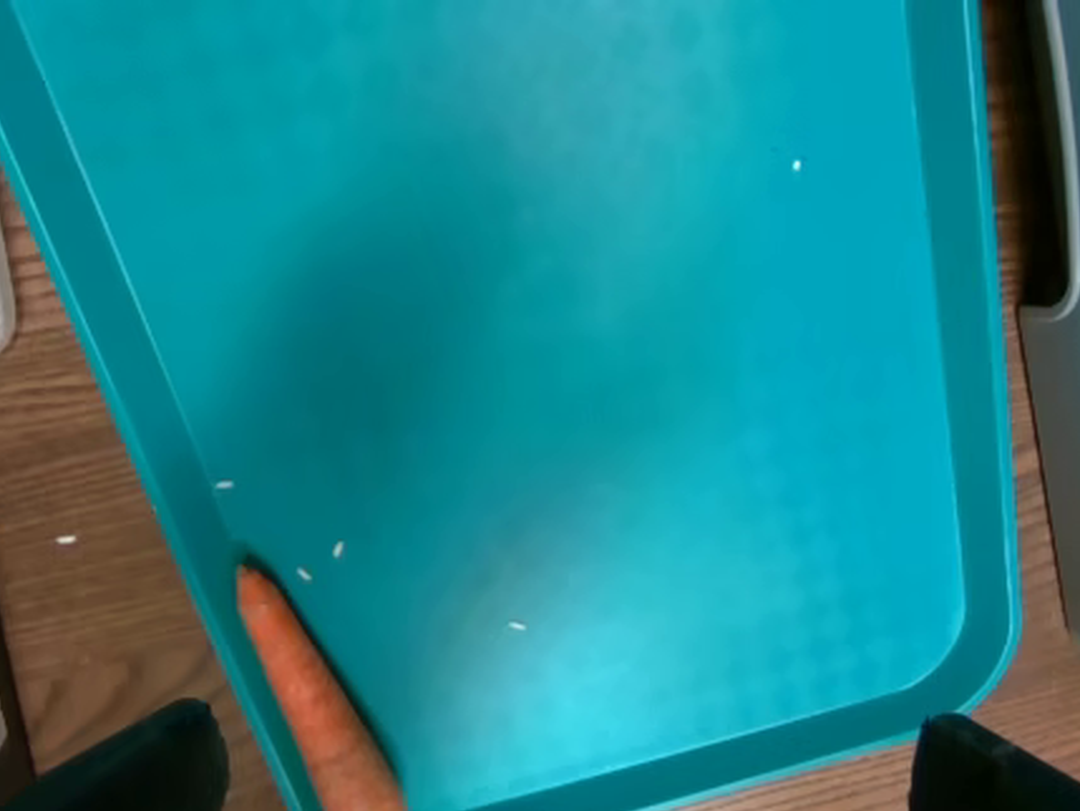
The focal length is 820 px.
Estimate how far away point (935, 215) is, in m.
0.286
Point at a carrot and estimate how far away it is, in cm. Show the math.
Location: (353, 782)
Endpoints: (291, 725), (349, 700)
Span in the image = √((349 - 291)² + (725 - 700)²) = 63 px
Physical span ≈ 2.2 cm
Distance from the camera = focal length · physical span / span in the image = 820 · 2.2 / 63 = 28.6 cm
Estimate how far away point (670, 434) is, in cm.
30.2
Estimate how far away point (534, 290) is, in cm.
28.1
